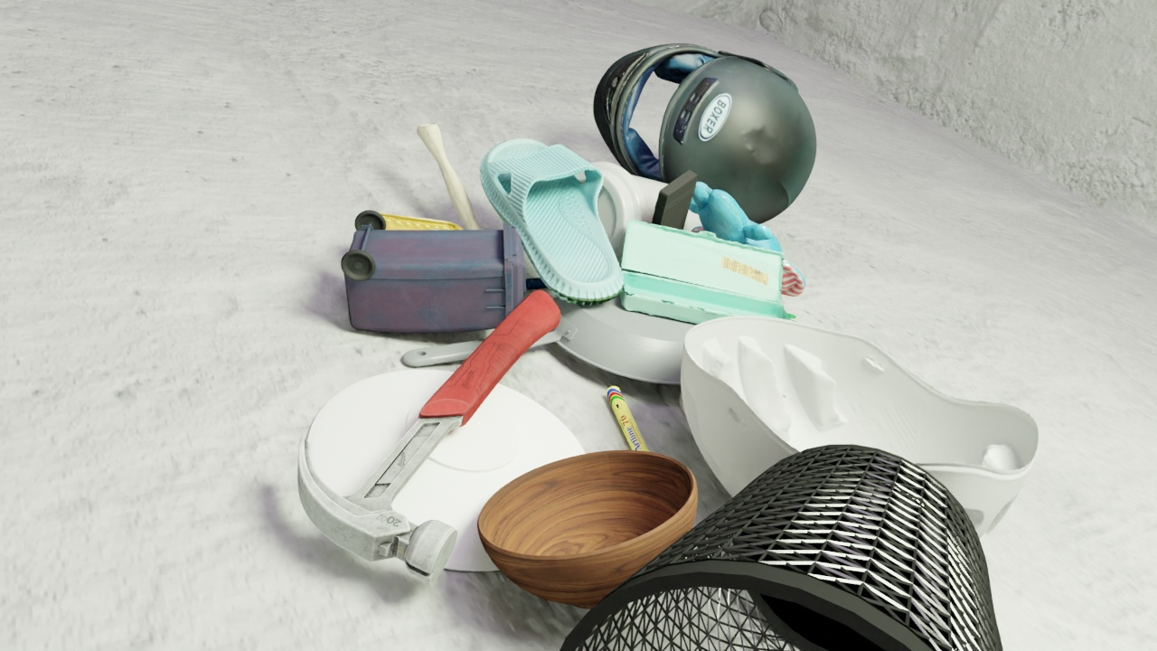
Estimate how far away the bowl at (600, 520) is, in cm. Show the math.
Edges: (477, 524), (693, 524)
Actual size across the view ≈ 14.6 cm
Size in the image = 693 - 477 = 216 px
Focal length ≈ 830 px
Distance from the camera = focal length * actual size / size in the image = 830 * 14.6 / 216 = 56.1 cm
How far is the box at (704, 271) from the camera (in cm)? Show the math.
Edges: (621, 265), (781, 291)
Actual size across the view ≈ 17.6 cm
Size in the image = sqrt((781 - 621)^2 + (291 - 265)^2) = 162 px
Distance from the camera = focal length * actual size / size in the image = 830 * 17.6 / 162 = 90.2 cm
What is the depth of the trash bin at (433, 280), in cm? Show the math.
Edges: (340, 266), (526, 287)
Actual size across the view ≈ 17.5 cm
Size in the image = sqrt((526 - 340)^2 + (287 - 266)^2) = 187 px
Distance from the camera = focal length * actual size / size in the image = 830 * 17.5 / 187 = 77.7 cm
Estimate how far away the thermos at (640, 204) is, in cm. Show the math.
Edges: (592, 163), (699, 224)
Actual size across the view ≈ 15.6 cm
Size in the image = sqrt((699 - 592)^2 + (224 - 163)^2) = 123 px
Distance from the camera = focal length * actual size / size in the image = 830 * 15.6 / 123 = 105.3 cm
